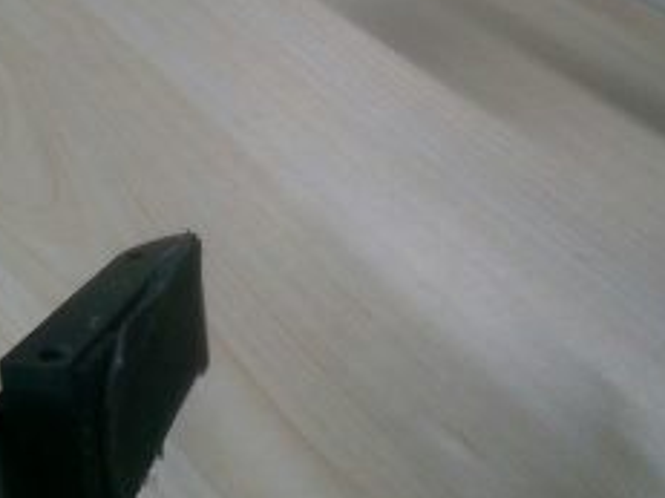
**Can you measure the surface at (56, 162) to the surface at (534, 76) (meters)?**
0.133

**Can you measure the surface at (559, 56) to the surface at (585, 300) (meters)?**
0.070

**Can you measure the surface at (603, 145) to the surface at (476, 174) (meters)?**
0.032

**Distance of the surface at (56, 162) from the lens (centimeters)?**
17.9

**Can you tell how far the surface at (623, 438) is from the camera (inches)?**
4.8

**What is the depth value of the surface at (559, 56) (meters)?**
0.163

